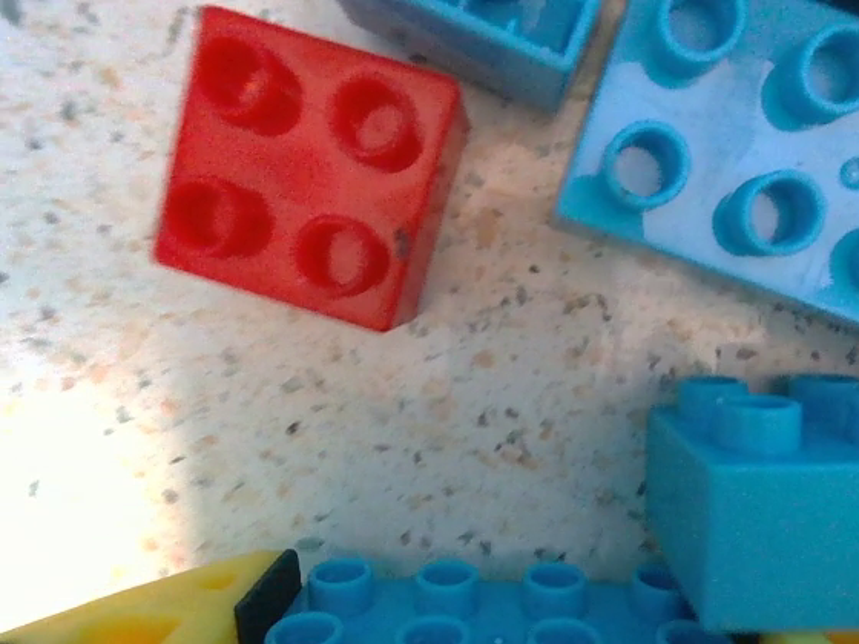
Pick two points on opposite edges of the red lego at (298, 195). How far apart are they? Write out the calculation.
Actual size ≈ 3.1 cm
Endpoints: (268, 296), (343, 46)
Size in pixels = √((343 − 268)² + (296 − 46)²) = 261 px
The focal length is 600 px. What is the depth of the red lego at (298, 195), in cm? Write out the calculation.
Depth = focal length × actual size / size in pixels = 600 × 3.1 / 261 = 7.1 cm
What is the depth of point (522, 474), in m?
0.096
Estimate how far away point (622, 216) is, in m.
0.071
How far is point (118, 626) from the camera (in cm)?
7.1
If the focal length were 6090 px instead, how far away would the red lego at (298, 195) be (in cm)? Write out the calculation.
Depth = focal length × actual size / size in pixels = 6090 × 3.1 / 261 = 72.3 cm
